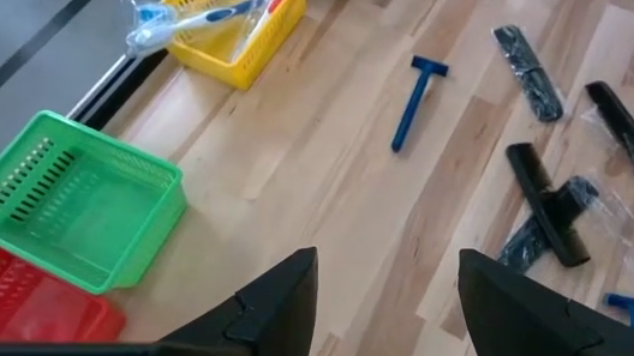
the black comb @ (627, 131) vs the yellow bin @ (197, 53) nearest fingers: The yellow bin
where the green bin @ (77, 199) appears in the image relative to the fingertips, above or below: Above
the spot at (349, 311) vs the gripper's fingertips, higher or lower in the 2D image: Lower
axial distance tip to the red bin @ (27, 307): 7.3 in
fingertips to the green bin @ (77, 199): 14.7 in
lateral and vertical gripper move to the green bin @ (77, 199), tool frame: 10.7 in left, 2.6 in down
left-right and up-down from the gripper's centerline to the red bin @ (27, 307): 11.6 in left, 5.6 in down
